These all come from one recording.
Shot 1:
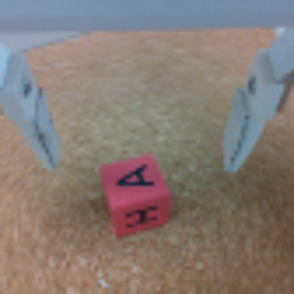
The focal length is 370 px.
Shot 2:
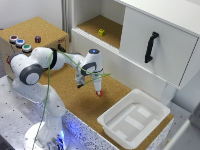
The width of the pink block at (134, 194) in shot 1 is 3 cm.
